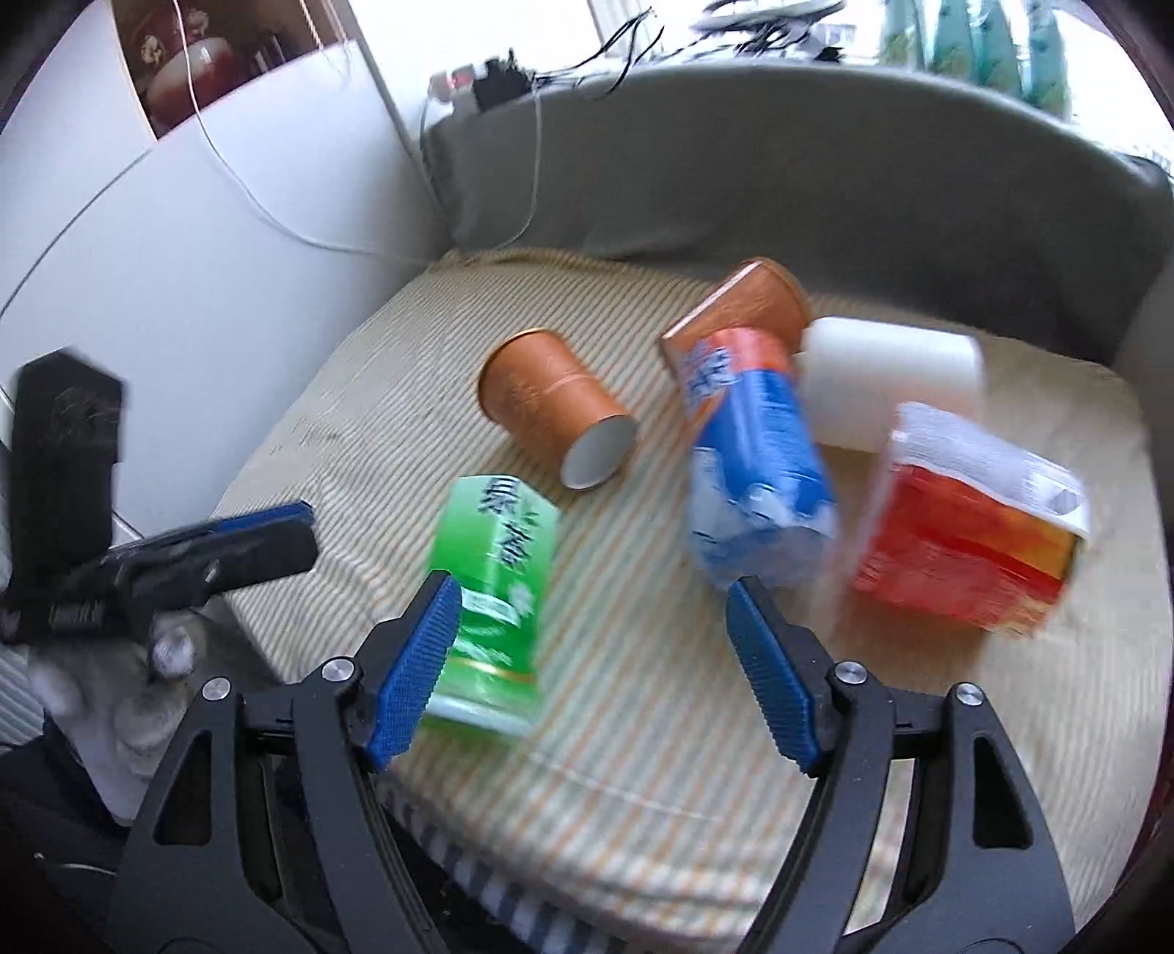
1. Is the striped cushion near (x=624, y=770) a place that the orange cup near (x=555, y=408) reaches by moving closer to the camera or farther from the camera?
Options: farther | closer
closer
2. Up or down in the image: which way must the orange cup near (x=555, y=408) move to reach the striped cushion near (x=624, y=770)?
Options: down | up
down
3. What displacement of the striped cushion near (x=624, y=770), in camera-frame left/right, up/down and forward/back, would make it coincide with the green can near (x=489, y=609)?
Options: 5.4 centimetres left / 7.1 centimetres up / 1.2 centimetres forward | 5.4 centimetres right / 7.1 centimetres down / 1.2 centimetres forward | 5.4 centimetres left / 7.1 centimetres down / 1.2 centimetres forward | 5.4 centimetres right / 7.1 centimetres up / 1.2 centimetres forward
5.4 centimetres left / 7.1 centimetres up / 1.2 centimetres forward
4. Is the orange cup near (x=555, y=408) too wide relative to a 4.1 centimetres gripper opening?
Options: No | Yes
Yes
